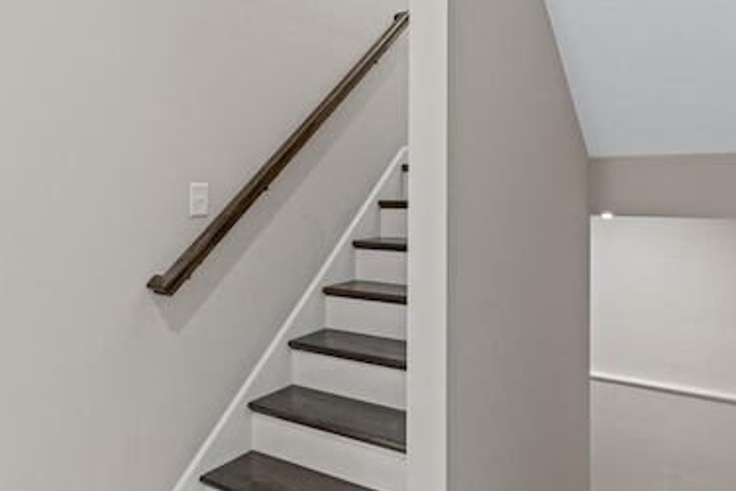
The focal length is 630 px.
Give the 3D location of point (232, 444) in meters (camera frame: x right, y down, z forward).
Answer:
(-0.48, 0.71, 2.43)

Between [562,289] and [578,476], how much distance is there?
0.91 meters

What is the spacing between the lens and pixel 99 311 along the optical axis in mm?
1964

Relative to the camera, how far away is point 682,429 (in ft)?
13.9

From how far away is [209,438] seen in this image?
92.6 inches

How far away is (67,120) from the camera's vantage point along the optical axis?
1.83 meters

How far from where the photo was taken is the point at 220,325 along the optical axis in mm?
2362

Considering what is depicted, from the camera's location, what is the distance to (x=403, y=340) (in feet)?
8.51

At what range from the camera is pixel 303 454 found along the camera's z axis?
2.34 metres

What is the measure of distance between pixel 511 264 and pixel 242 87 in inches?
46.8

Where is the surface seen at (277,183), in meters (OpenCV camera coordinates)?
(-0.35, -0.26, 2.57)

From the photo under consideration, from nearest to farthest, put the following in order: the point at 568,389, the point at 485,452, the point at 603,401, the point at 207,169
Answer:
1. the point at 485,452
2. the point at 207,169
3. the point at 568,389
4. the point at 603,401

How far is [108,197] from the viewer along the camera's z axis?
6.42 feet

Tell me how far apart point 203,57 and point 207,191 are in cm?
46

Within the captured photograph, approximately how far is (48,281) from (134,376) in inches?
16.7

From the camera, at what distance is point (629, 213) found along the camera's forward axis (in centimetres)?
270

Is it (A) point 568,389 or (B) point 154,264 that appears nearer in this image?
(B) point 154,264

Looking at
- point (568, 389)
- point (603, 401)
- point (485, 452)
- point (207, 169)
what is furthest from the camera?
point (603, 401)

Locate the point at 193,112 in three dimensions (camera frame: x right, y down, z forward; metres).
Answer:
(-0.59, -0.46, 2.19)

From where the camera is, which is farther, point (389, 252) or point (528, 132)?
point (389, 252)

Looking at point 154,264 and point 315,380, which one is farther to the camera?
point 315,380

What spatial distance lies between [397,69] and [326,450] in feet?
6.54

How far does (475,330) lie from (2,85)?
141cm
